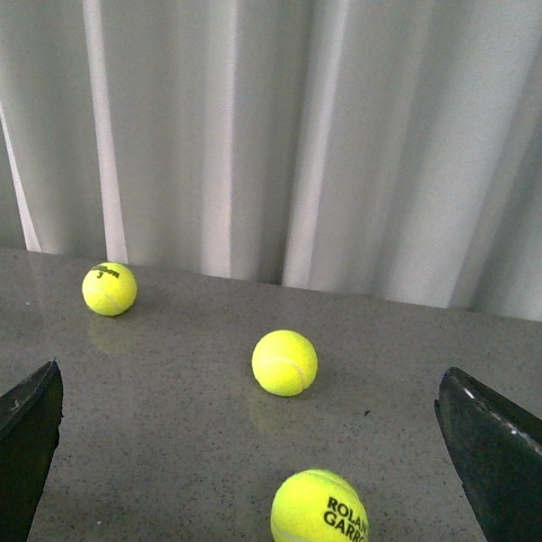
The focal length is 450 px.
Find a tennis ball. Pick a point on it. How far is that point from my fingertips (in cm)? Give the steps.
Where the fingertips would meet: at (241, 377), depth ≈ 10.0 cm
Tennis ball: at (316, 505), depth ≈ 29.9 cm
Forward = object depth − fingertip depth = 29.9 − 10.0 = 19.9 cm
Right of the fingertips ≈ 6.6 cm
Down from the fingertips ≈ 13.1 cm
Total distance = √(forward² + right² + down²) = √(19.9² + 6.6² + 13.1²) = 24.7 cm
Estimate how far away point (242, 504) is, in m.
0.370
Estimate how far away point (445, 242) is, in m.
0.589
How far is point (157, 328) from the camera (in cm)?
57.7
